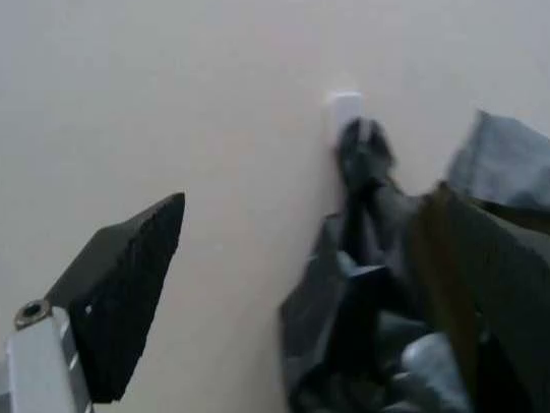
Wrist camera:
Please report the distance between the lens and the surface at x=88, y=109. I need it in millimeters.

Roughly 302 millimeters from the viewpoint.

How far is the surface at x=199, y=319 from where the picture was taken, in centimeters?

34.1 centimeters.

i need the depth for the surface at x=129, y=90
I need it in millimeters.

Looks like 315 millimeters.

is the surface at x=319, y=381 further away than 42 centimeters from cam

No

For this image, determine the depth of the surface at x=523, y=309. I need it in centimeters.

About 8.3 centimeters.

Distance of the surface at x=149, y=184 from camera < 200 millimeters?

No

